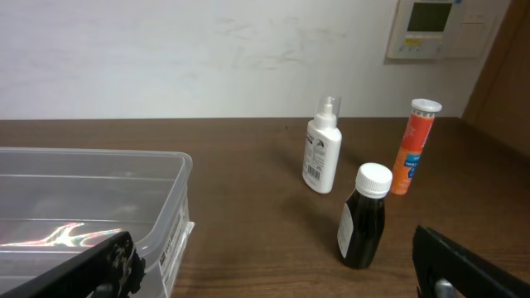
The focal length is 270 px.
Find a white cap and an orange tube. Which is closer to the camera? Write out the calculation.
White cap: at (373, 180), depth: about 23.5 cm
Orange tube: at (412, 147), depth: about 35.8 cm
Comparison: 23.5 < 35.8
Closer: white cap
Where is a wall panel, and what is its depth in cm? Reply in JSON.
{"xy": [440, 29], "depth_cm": 57.2}
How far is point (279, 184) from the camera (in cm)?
40.7
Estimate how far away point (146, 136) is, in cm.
53.2
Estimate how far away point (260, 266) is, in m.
0.282
